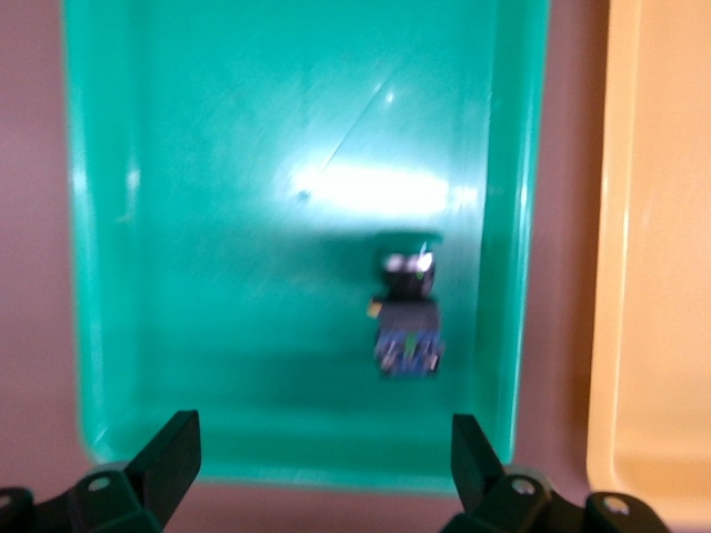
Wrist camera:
Camera distance of point (194, 358), in mm? Tell me briefly.
Maybe 269 mm.
How far do you reckon the green-capped button at pixel (407, 315) is from the green tray at pixel (222, 222), in mm? Answer in a sentence.
I'd say 123 mm.
Report the depth value at the green-capped button at pixel (407, 315). Report lengths in mm. Tell me briefly.
About 230 mm.
What depth would a depth sensor at the camera report for the green tray at pixel (222, 222), in mm? Tell me briefly.
Depth: 258 mm.
What's the range from the camera to point (676, 238), in mm? Tell me briefly.
Estimated at 246 mm.
